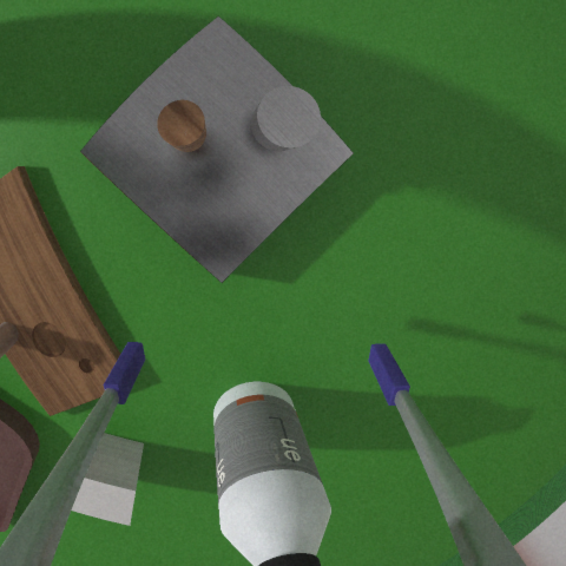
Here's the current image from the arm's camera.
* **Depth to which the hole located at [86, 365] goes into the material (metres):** 0.004
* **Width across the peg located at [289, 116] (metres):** 0.027
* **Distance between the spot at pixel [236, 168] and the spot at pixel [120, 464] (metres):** 0.202
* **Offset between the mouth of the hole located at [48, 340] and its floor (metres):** 0.003
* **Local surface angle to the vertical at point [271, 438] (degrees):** 0
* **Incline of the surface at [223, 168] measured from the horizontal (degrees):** 0
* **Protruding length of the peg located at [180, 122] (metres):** 0.036
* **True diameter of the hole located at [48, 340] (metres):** 0.025
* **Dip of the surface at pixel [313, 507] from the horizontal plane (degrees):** 59
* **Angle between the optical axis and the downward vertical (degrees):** 21
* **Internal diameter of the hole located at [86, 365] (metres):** 0.011
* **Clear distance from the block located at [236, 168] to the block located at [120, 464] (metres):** 0.144
